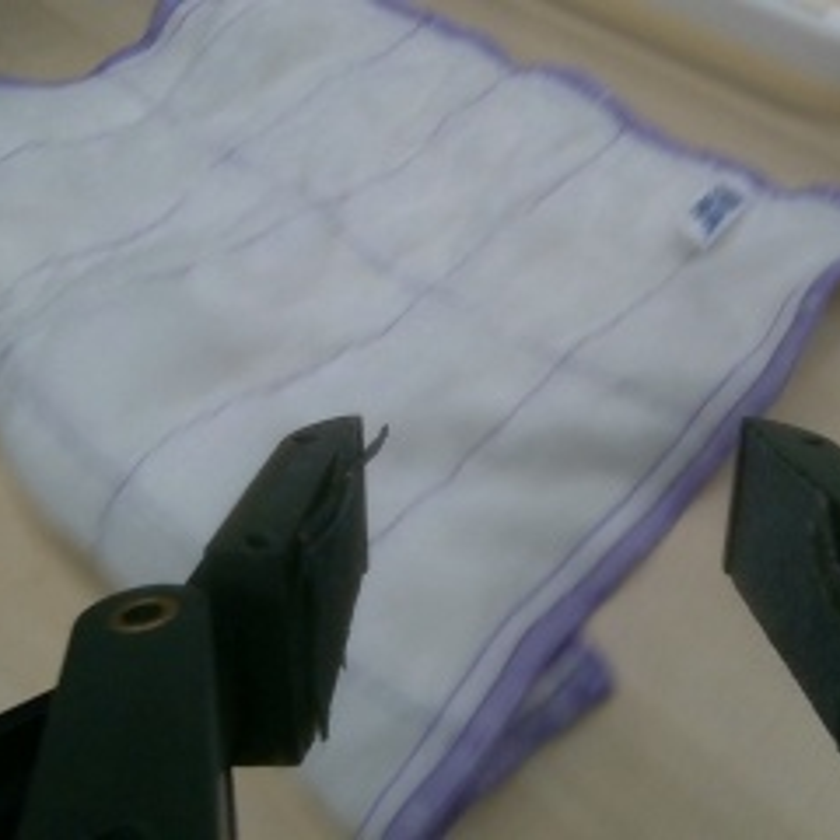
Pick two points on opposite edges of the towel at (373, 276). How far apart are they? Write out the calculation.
Actual size ≈ 20.1 cm
Endpoints: (87, 554), (580, 77)
Size in the image = sqrt((580 - 87)^2 + (554 - 77)^2) = 686 px
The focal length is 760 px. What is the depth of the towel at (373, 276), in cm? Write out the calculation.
Distance = focal length * actual size / size in the image = 760 * 20.1 / 686 = 22.3 cm
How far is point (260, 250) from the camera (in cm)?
22.2
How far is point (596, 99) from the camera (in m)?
0.241
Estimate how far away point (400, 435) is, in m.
0.190
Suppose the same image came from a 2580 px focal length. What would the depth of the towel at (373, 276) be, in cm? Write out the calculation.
Distance = focal length * actual size / size in the image = 2580 * 20.1 / 686 = 75.6 cm
